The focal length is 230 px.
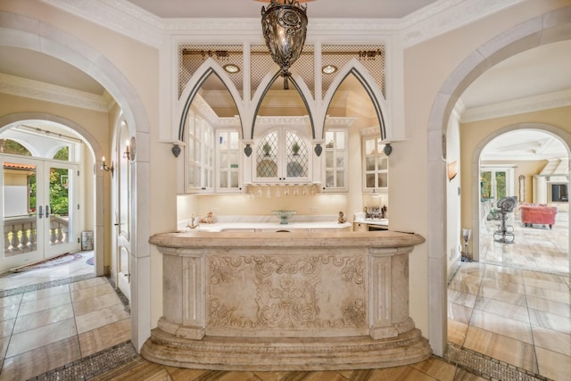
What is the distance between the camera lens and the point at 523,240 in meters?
6.05

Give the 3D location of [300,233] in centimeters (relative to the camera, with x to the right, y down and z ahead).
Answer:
(12, 36, 190)

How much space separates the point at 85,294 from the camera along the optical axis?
3.06 metres

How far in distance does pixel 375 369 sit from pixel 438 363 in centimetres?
51

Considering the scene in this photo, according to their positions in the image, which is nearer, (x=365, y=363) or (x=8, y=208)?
(x=365, y=363)

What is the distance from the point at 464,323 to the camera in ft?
7.57

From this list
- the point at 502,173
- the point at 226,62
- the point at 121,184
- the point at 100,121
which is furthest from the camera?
the point at 502,173

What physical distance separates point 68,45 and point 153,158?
94 centimetres

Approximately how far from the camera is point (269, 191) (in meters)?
4.19

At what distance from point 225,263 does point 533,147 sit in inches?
458

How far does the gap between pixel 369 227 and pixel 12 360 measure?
4429mm

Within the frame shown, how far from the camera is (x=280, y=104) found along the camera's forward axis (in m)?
4.20

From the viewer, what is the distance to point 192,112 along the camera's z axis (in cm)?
317

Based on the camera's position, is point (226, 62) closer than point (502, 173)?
Yes

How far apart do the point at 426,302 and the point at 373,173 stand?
2867 millimetres

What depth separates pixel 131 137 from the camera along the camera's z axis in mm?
1933

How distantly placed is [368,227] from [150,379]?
3582 millimetres

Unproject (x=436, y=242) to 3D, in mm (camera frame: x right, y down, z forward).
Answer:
(1206, 413, 1819)

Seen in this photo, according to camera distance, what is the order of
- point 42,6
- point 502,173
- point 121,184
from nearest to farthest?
1. point 42,6
2. point 121,184
3. point 502,173

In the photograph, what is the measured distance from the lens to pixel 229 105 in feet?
13.7

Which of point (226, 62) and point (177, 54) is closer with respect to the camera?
point (177, 54)

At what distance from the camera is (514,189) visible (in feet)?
33.8

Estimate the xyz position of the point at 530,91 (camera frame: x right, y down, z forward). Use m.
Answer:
(3.91, -1.58, 3.64)
